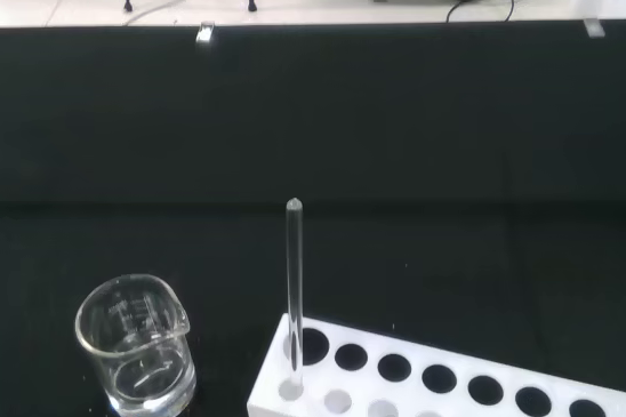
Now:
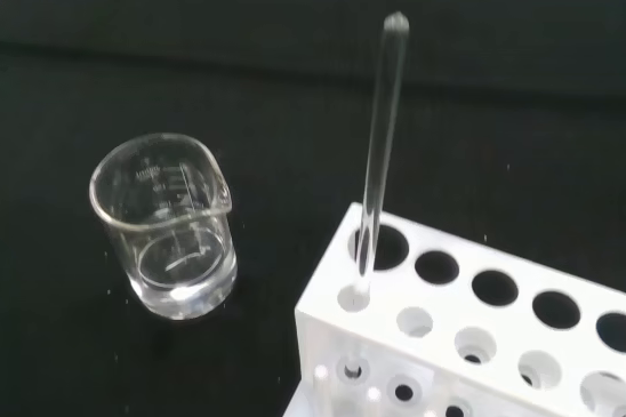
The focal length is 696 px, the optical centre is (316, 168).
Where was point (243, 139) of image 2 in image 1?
[191, 265]
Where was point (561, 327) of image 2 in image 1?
[443, 391]
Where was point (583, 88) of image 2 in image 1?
[458, 195]
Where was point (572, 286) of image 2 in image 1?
[450, 359]
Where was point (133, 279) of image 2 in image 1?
[111, 396]
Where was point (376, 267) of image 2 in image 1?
[305, 363]
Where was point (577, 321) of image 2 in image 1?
[454, 385]
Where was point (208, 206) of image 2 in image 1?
[169, 328]
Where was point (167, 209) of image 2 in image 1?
[134, 334]
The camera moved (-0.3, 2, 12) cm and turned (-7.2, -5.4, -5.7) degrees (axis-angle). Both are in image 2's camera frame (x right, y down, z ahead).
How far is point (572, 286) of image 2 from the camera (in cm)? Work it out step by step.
In image 1: (450, 359)
Lens distortion: small
With the camera's turn undone = (450, 359) rotated by (7.2, 5.4, 5.7) degrees = (499, 286)
Disparity in x = 499 − 572 = -73 px
Pixels from centre = 499 − 316 = 183 px
Depth = (focal length × move right − pixels from centre × move ahead) ÷ disparity = (696 × (-0.3) − 183 × 12) ÷ (-73) = (-208.8 − 2196) ÷ (-73) = -2404.8 ÷ (-73) = 32.9 cm
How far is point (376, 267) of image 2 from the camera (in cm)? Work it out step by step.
In image 1: (305, 363)
Lens distortion: small
With the camera's turn undone = (305, 363) rotated by (7.2, 5.4, 5.7) degrees = (356, 273)
Disparity in x = 356 − 376 = -20 px
Pixels from centre = 356 − 316 = 40 px
Depth = (focal length × move right − pixels from centre × move ahead) ÷ disparity = (696 × (-0.3) − 40 × 12) ÷ (-20) = (-208.8 − 480) ÷ (-20) = -688.8 ÷ (-20) = 34.4 cm
